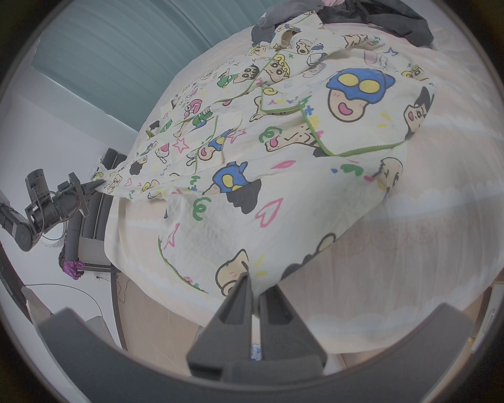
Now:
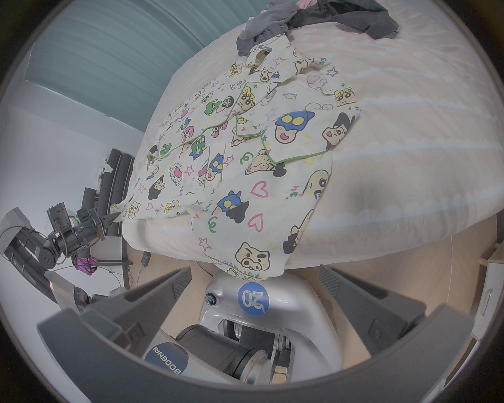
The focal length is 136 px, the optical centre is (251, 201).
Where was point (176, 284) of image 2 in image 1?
on the gripper
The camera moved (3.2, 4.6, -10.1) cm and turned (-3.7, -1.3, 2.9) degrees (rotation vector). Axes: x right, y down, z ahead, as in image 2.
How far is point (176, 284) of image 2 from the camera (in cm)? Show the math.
Match in image 1: it moves with the camera, so can't triangulate
Depth by eye ≈ 6.8 cm
